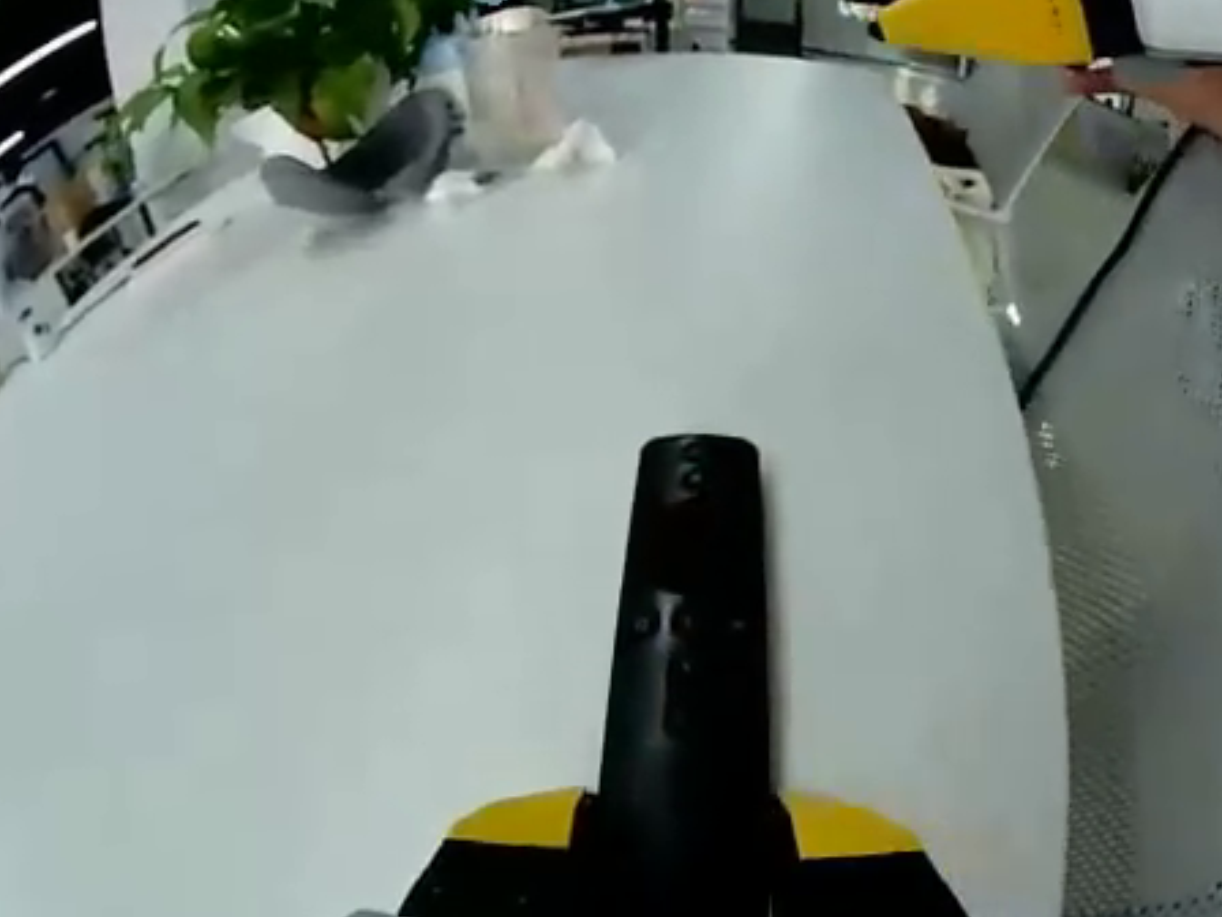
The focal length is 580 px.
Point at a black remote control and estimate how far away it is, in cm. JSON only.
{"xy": [680, 814], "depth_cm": 10.0}
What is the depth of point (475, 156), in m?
0.408
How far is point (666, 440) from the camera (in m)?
0.155
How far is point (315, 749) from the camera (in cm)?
12.6
